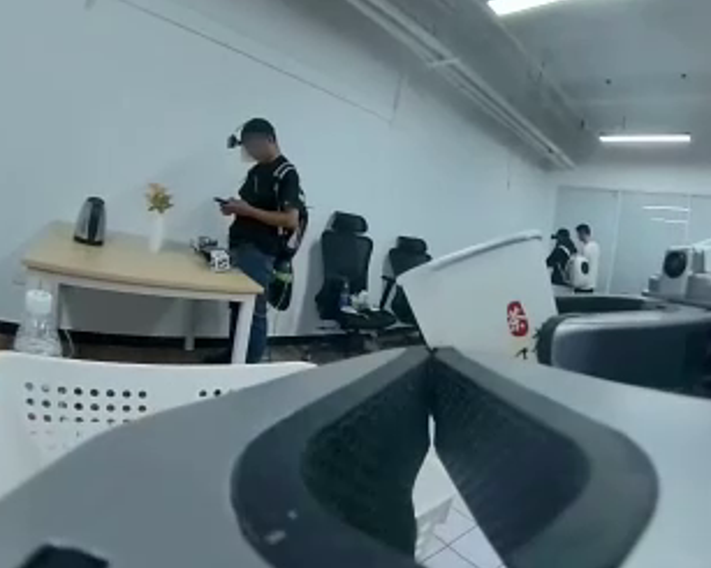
depth from camera for pixel 411,177
3.45 m
What's the camera's distance to pixel 709,209?
3.41 m
is pixel 489,56 nearer to camera compared to pixel 651,249
yep
Give the depth of pixel 550,56 relative to the camera.
3.33 m
Along the viewing direction, how far away is pixel 415,209?
3.59 m
In this photo, does pixel 473,31 lie less than 7 m from the point the shot was taken from?
yep
